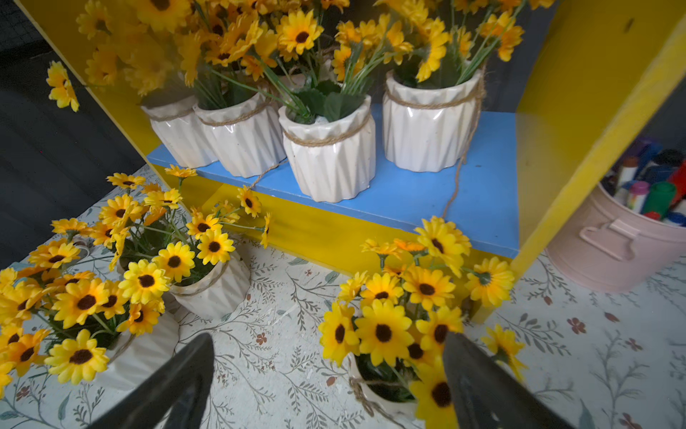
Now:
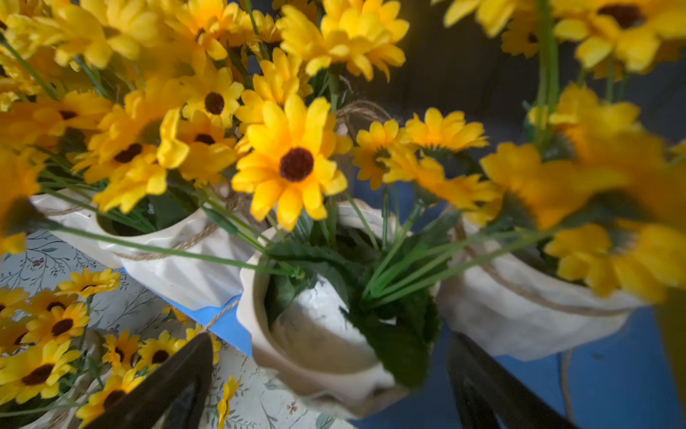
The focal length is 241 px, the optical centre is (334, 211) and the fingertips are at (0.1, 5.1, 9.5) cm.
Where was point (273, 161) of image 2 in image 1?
[293, 37]
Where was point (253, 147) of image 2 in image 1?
[285, 33]
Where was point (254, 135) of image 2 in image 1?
[285, 29]
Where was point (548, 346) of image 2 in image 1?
[437, 144]
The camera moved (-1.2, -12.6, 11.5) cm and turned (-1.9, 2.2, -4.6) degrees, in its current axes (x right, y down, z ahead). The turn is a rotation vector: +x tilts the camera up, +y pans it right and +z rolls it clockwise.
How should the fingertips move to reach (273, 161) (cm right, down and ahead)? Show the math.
Match in image 1: (293, 37)
Lens distortion: small, but non-square pixels can throw off triangulation
Depth ≈ 7.5 cm
Right of the camera ≈ -1.9 cm
Down from the camera ≈ -1.4 cm
Offset = (right, down, depth) - fingertips = (-1.9, -1.4, 7.5) - (0.1, 5.1, 9.5) = (-2.0, -6.5, -2.0) cm
Between the fingers? no
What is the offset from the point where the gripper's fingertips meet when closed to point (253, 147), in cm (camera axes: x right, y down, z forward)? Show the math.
Match in image 1: (285, 33)
Lens distortion: small, but non-square pixels can throw off triangulation
Depth ≈ 7.8 cm
Right of the camera ≈ -2.6 cm
Down from the camera ≈ -1.9 cm
Offset = (right, down, depth) - fingertips = (-2.6, -1.9, 7.8) - (0.1, 5.1, 9.5) = (-2.7, -7.0, -1.7) cm
Between the fingers? no
